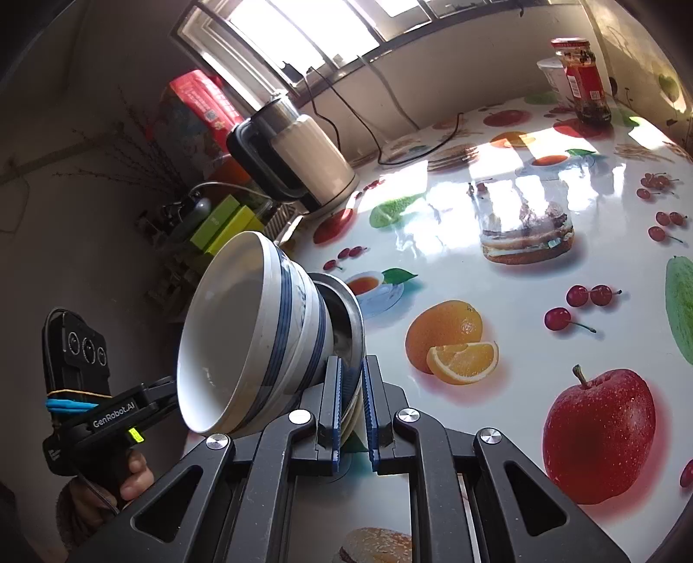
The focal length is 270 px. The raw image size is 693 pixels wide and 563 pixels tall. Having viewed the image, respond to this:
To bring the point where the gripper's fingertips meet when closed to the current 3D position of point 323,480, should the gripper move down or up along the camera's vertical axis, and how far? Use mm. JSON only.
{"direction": "down", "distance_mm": 112}

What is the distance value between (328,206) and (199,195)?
0.35 meters

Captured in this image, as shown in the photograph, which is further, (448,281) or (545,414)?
(448,281)

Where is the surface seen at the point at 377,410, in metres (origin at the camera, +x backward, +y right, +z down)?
(-0.081, 0.010, 0.038)

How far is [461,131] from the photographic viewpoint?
1.274 feet

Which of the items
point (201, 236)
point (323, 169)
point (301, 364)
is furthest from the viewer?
point (201, 236)

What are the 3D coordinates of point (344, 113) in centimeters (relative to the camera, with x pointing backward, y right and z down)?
(-56.5, -0.3, -46.1)

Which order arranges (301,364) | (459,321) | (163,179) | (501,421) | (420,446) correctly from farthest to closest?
(163,179), (459,321), (501,421), (301,364), (420,446)

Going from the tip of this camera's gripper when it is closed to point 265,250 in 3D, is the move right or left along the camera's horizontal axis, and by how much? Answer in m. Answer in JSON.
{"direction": "left", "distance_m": 0.036}

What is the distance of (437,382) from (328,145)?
1.449 feet

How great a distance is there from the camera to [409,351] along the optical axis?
0.21 metres

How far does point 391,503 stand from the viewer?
0.444 feet

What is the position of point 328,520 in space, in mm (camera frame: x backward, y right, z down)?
(-147, -13, 171)

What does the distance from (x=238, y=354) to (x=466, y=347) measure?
0.519ft

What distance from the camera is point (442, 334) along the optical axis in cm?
19.7

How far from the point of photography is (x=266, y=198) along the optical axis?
0.65m

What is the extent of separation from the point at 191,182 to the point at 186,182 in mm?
38

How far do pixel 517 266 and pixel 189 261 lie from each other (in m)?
0.81

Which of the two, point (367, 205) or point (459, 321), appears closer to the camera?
point (459, 321)

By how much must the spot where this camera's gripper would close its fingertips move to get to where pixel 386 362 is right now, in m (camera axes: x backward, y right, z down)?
(-0.085, 0.032, 0.020)

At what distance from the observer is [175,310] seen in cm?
87.0

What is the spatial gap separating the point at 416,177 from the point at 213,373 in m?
0.37

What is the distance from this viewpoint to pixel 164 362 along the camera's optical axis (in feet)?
2.89

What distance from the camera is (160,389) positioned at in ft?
0.43

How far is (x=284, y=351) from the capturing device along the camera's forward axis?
3.83 inches

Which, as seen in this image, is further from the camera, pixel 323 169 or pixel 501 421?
pixel 323 169

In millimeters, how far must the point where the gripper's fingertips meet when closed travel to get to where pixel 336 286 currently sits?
53
